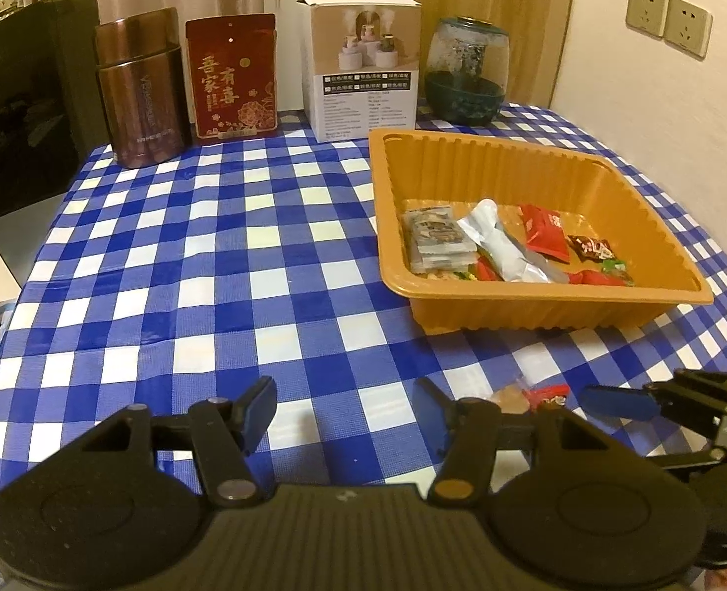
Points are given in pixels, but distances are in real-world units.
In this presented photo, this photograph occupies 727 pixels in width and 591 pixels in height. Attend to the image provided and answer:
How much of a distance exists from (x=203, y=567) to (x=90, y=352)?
0.23 m

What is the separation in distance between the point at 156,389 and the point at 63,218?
270mm

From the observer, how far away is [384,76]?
391mm

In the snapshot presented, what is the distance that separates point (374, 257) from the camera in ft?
0.96

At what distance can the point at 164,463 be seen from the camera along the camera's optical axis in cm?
16.5

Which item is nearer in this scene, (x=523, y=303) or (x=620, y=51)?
(x=523, y=303)

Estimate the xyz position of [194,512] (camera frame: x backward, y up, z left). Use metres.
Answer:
(-0.050, -0.037, 0.028)

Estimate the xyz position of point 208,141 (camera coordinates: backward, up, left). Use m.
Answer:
(-0.416, 0.199, 0.197)

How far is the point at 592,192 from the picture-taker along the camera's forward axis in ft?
1.11

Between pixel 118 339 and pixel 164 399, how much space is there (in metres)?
0.06

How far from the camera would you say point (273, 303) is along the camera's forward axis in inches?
9.94

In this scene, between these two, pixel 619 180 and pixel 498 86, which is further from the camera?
pixel 498 86

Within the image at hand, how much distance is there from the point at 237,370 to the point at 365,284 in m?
0.11

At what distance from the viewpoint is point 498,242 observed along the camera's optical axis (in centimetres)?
27.7

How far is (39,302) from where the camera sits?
22.4 cm

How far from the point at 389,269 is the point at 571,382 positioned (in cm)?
15.1

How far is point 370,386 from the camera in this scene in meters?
0.21

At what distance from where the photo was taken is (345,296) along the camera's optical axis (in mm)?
262

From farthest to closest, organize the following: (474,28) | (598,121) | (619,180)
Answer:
(598,121) → (474,28) → (619,180)

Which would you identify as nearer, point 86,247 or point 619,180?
point 86,247

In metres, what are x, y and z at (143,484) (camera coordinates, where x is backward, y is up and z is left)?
(-0.053, -0.036, 0.041)

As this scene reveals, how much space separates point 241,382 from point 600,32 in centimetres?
78.5

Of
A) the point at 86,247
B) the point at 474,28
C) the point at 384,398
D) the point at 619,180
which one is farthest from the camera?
the point at 474,28
